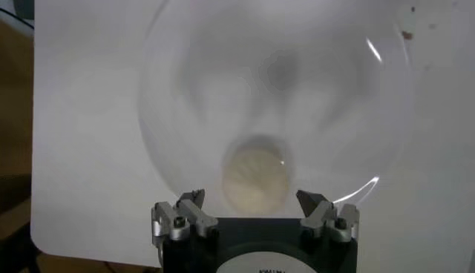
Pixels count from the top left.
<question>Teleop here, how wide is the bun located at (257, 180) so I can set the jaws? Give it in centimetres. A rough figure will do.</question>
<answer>8</answer>
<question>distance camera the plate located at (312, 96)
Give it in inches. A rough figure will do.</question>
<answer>12</answer>
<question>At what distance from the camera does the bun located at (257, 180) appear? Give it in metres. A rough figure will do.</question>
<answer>0.31</answer>
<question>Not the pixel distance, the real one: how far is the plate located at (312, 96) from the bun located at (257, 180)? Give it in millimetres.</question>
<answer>125</answer>
